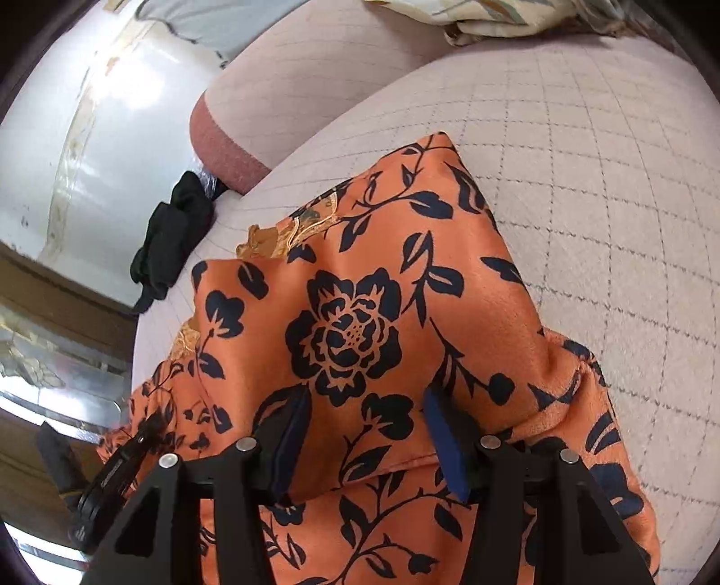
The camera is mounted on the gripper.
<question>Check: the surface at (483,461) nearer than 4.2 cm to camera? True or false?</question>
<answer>false</answer>
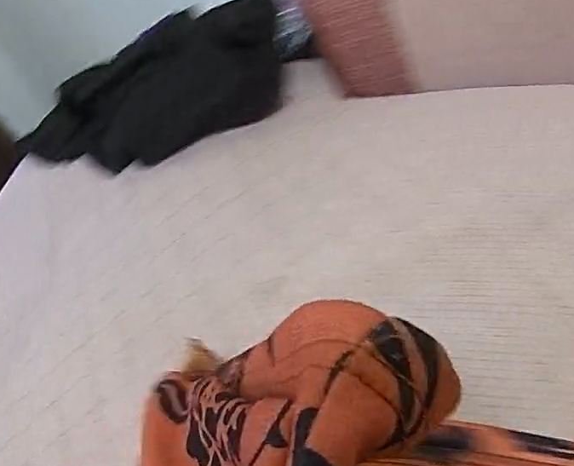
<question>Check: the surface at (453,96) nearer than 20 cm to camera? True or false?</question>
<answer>false</answer>
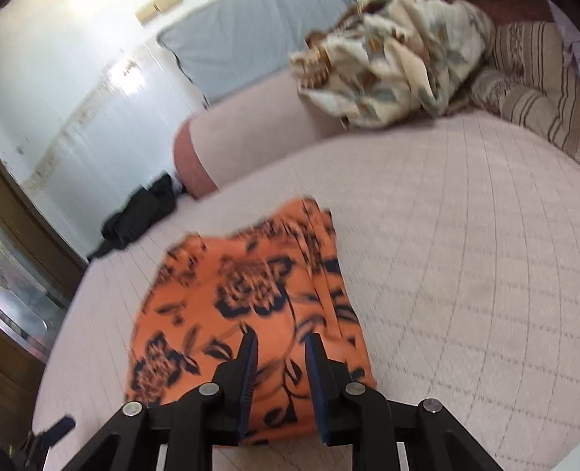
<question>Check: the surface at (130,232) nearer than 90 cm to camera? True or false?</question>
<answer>true</answer>
